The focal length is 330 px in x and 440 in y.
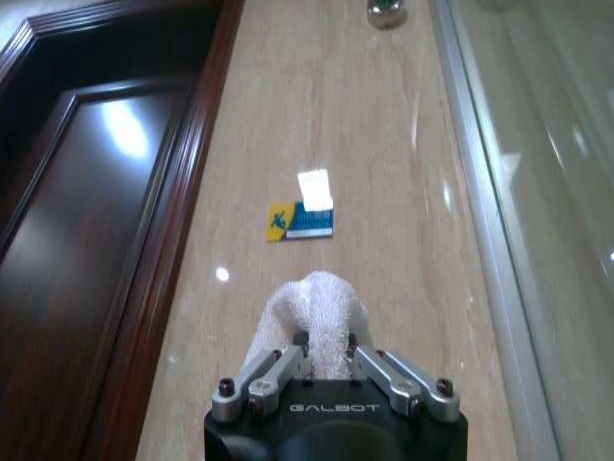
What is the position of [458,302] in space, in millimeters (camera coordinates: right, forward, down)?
(213, 455, 76)

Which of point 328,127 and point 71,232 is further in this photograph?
point 71,232

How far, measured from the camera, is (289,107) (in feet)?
2.370

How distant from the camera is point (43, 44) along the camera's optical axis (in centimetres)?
109.9

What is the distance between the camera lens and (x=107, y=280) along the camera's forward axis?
29.07 inches

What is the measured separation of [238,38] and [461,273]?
726mm

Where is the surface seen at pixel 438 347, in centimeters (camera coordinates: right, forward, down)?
(17.6, 43.3, 11.8)

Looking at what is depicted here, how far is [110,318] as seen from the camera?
2.270 ft

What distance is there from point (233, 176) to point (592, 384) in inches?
23.43

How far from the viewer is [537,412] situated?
368mm

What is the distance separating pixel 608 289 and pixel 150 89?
115.7cm

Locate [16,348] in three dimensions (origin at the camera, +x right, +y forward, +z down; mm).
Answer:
(-639, 707, 195)

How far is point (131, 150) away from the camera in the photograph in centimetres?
92.6

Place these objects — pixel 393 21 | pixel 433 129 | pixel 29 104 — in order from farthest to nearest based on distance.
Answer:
pixel 29 104
pixel 393 21
pixel 433 129

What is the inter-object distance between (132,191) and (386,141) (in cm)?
65.2

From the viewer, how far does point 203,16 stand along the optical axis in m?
1.008

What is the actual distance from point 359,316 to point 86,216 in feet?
2.890

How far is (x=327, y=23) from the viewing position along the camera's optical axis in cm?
83.4

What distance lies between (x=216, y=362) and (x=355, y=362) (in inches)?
14.63

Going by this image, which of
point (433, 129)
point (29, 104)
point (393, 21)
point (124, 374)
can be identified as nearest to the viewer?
point (124, 374)

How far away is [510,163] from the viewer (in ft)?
1.595

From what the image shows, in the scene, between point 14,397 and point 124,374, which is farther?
point 14,397

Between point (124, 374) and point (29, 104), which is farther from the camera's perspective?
point (29, 104)
